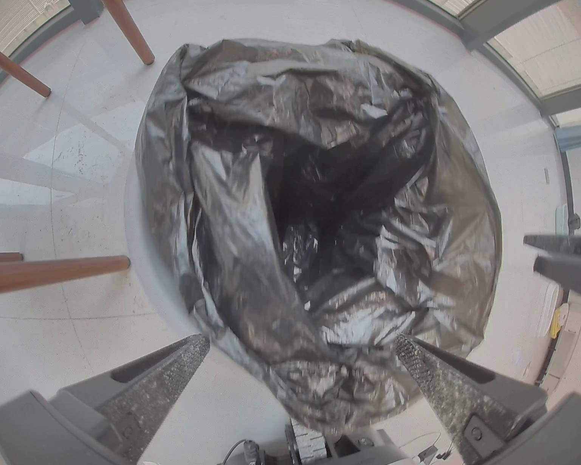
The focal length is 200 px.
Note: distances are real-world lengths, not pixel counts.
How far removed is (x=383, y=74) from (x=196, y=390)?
1.758 feet

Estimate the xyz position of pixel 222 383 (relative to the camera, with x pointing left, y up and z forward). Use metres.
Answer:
(0.138, -0.299, 0.318)

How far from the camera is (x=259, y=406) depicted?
33.1 centimetres

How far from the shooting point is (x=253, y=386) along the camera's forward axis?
12.97 inches

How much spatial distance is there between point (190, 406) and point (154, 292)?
0.874ft

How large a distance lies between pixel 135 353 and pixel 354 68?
0.521 metres

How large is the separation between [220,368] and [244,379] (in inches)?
2.12

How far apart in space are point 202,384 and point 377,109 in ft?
1.613

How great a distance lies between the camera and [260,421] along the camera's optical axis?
0.330 meters

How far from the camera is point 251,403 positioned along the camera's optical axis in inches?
12.91

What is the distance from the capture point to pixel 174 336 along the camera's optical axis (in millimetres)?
307

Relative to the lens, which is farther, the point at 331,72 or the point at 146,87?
the point at 146,87

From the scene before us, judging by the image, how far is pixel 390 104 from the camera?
10.5cm

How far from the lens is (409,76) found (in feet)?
0.321

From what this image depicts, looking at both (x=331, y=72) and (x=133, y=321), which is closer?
(x=331, y=72)

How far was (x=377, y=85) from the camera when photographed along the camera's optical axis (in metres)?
0.100

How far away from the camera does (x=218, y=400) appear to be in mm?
315

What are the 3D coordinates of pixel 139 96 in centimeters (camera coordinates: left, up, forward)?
(29.1, 26.5, 27.7)

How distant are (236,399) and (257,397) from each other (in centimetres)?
4.5

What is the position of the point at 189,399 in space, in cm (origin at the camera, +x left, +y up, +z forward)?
(21.7, -34.7, 30.4)
